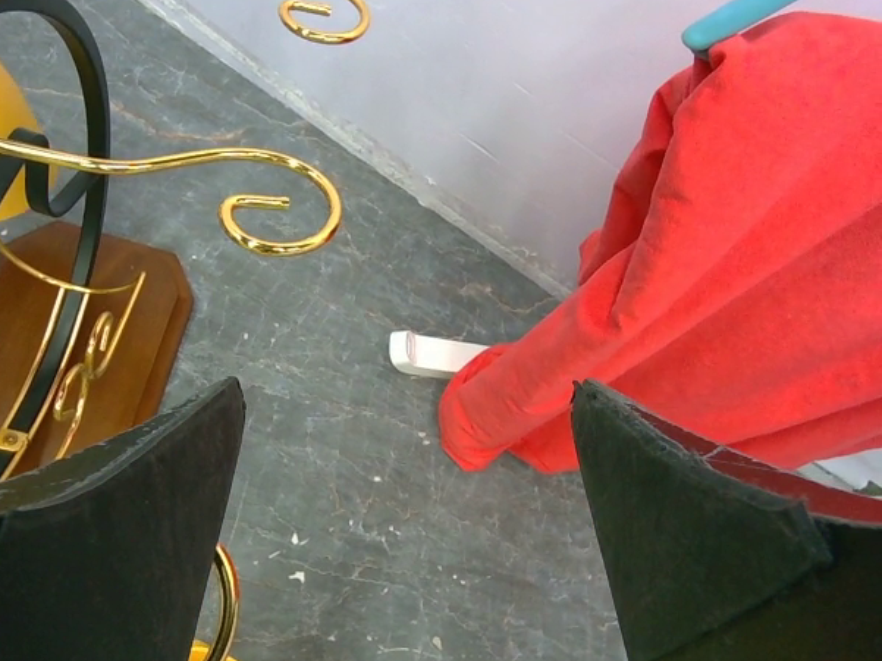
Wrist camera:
Measure the gap from the fingertips to the red cloth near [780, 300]. I need it in cm. Leave out the unit.
23.2
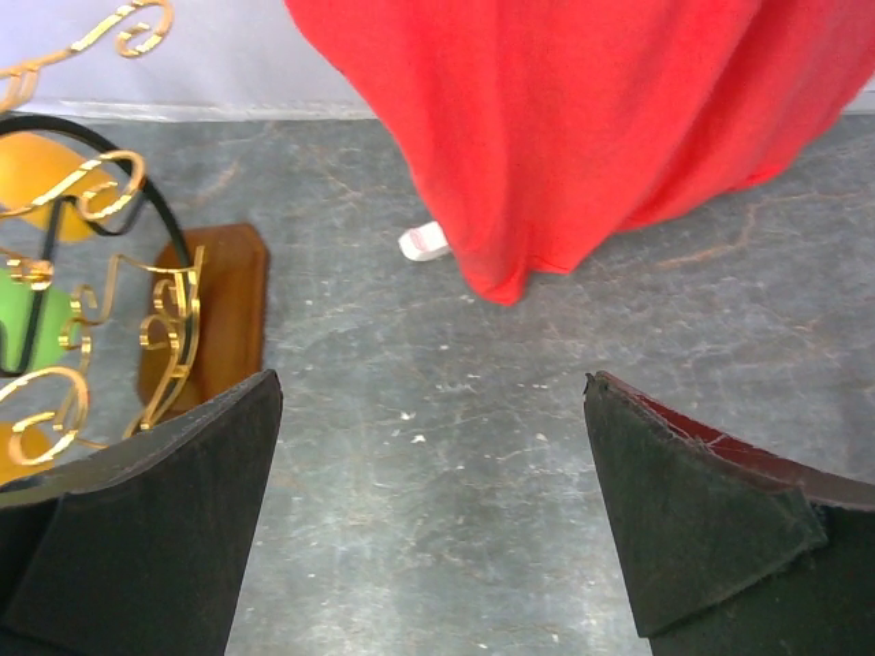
Measure the gap from the fingertips to the red cloth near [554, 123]. I need it in cm. Leave out the unit.
24.1
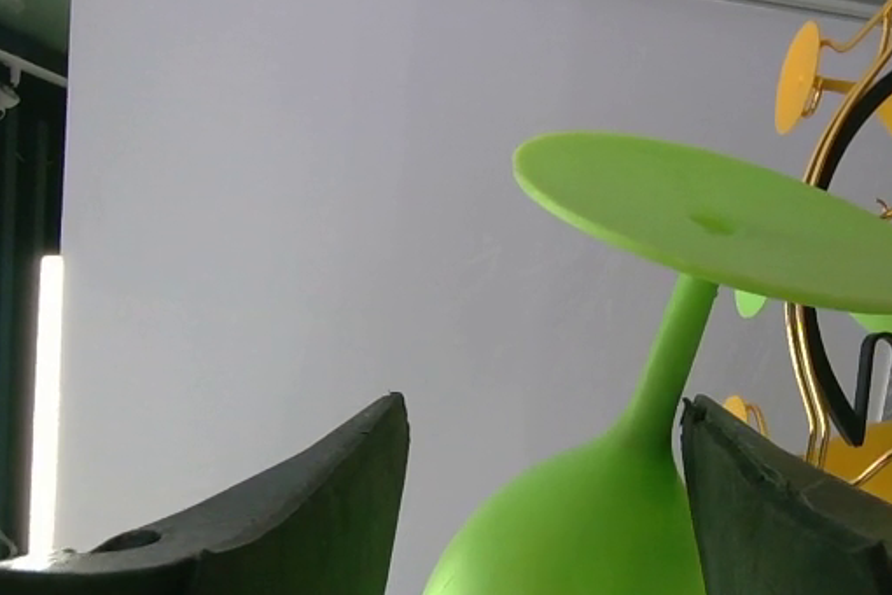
Measure the gap from the fingertips to the stem. I need it in cm. Leave out the unit.
2.3
